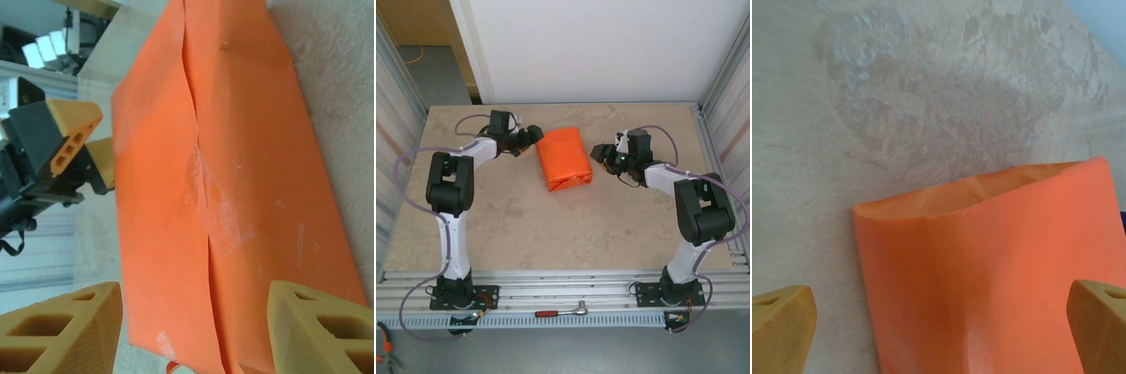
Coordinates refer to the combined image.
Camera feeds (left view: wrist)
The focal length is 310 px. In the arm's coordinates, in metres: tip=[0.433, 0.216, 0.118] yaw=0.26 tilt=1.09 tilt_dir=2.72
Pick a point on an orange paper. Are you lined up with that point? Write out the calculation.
Orange paper: pixel (235, 179)
Where the gripper would land if lowered straight down: (372, 268)
Gap right in the picture ~ -0.027 m
Gap up in the picture ~ 0.043 m
Picture right, in the arm's axes = (cos(yaw), sin(yaw)) = (cos(0.26), sin(0.26)) = (0.966, 0.257)
Picture up, in the arm's axes = (-sin(yaw), cos(yaw)) = (-0.257, 0.966)
Move = gap right * picture right + gap up * picture up = -0.027 * (0.966, 0.257) + 0.043 * (-0.257, 0.966) = (-0.037, 0.035) m
Goal = tip + move = (0.433, 0.216) + (-0.037, 0.035) = (0.396, 0.251) m
Length of the move = sqrt((-0.037)**2 + 0.035**2) = 0.051 m
Lined up (within 0.02 m)? 0.051 >= 0.02, so no
